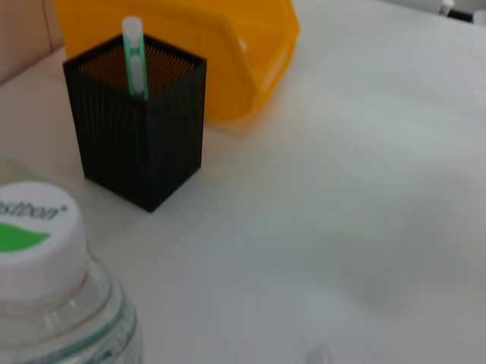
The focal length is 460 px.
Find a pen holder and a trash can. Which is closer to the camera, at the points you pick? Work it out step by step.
Pen holder: pixel (140, 129), depth ≈ 30.9 cm
Trash can: pixel (198, 45), depth ≈ 40.0 cm
Depths: 30.9 < 40.0
Closer to the camera: pen holder
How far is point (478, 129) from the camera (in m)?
0.50
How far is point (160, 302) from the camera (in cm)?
30.8
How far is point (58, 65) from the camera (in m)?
0.51
